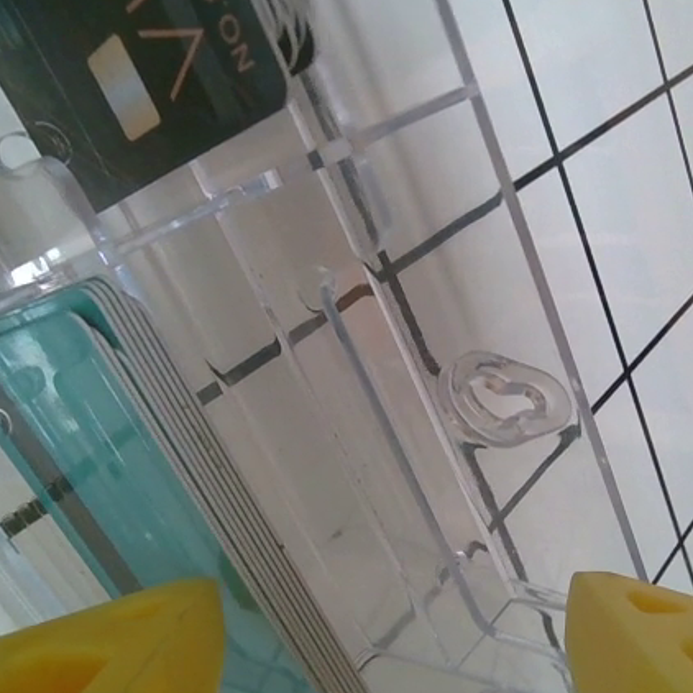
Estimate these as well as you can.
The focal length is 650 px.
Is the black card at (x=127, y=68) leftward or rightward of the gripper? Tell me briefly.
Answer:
Left.
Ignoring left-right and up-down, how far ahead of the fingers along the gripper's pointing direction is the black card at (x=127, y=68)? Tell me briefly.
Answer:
Around 0.015 m forward.
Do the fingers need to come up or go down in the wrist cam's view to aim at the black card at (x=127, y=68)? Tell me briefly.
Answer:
Up from the camera's view.
